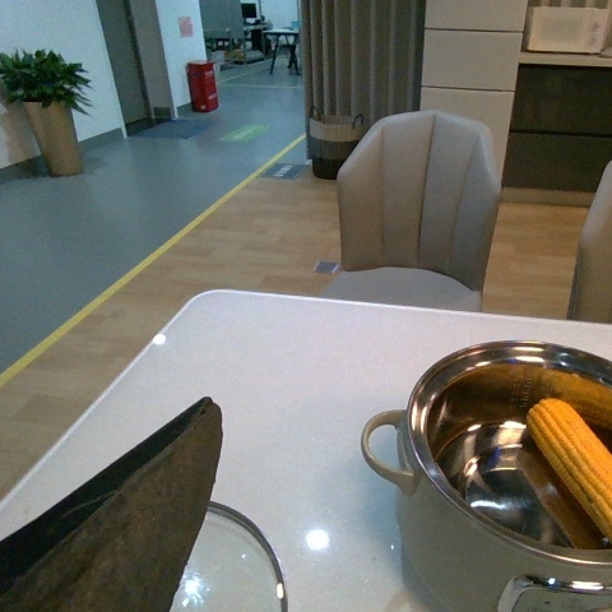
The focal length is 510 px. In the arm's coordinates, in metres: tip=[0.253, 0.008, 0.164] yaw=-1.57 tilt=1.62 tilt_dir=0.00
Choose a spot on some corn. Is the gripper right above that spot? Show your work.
Corn: at (588, 466)
Where the gripper would land: below the image
Error right in the image ~ 0.173 m
Error up in the image ~ 0.244 m
Image right, in the arm's axes = (cos(yaw), sin(yaw)) = (cos(-1.57), sin(-1.57)) = (0.001, -1.000)
Image up, in the arm's axes = (-sin(yaw), cos(yaw)) = (1.000, 0.001)
Move = error right * image right + error up * image up = 0.173 * (0.001, -1.000) + 0.244 * (1.000, 0.001) = (0.244, -0.173) m
New position = tip + move = (0.253, 0.008) + (0.244, -0.173) = (0.497, -0.165) m
Distance to move = sqrt(0.244**2 + (-0.173)**2) = 0.299 m
Lined up (within 0.02 m)? 0.299 >= 0.02, so no
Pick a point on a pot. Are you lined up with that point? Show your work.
Pot: at (467, 561)
Where the gripper would land: below the image
Error right in the image ~ 0.056 m
Error up in the image ~ 0.152 m
Image right, in the arm's axes = (cos(yaw), sin(yaw)) = (cos(-1.57), sin(-1.57)) = (0.001, -1.000)
Image up, in the arm's axes = (-sin(yaw), cos(yaw)) = (1.000, 0.001)
Move = error right * image right + error up * image up = 0.056 * (0.001, -1.000) + 0.152 * (1.000, 0.001) = (0.152, -0.056) m
New position = tip + move = (0.253, 0.008) + (0.152, -0.056) = (0.405, -0.048) m
Distance to move = sqrt(0.152**2 + (-0.056)**2) = 0.162 m
Lined up (within 0.02 m)? 0.162 >= 0.02, so no
